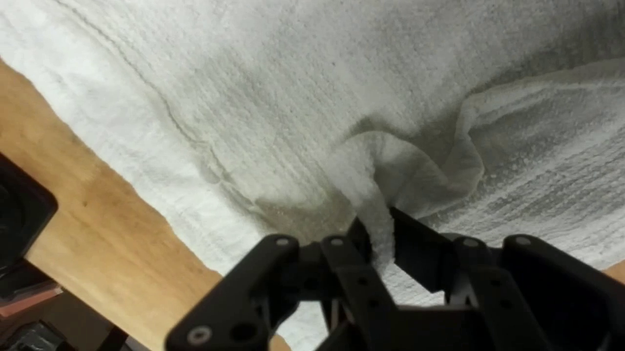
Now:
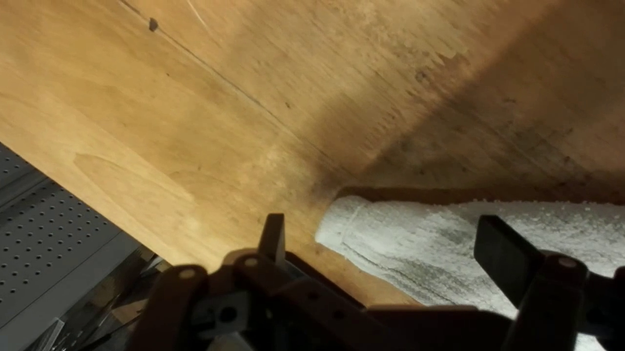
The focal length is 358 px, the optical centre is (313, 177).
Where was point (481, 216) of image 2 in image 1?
on the gripper
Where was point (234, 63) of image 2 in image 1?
out of view
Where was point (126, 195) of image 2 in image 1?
out of view
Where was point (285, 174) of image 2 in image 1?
out of view
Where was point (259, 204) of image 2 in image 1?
out of view
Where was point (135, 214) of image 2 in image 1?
out of view
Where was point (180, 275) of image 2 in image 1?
on the gripper
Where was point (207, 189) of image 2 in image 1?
out of view
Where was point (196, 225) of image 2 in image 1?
out of view
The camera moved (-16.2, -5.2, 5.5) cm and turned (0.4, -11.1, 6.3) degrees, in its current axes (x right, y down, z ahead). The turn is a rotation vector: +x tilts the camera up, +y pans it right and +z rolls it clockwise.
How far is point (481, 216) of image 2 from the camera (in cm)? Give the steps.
Match in image 1: it moves with the camera, so can't triangulate
Estimated depth ~ 15.5 cm
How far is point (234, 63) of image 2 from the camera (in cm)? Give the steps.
Match in image 1: out of view, so can't triangulate
Estimated depth ~ 17.6 cm
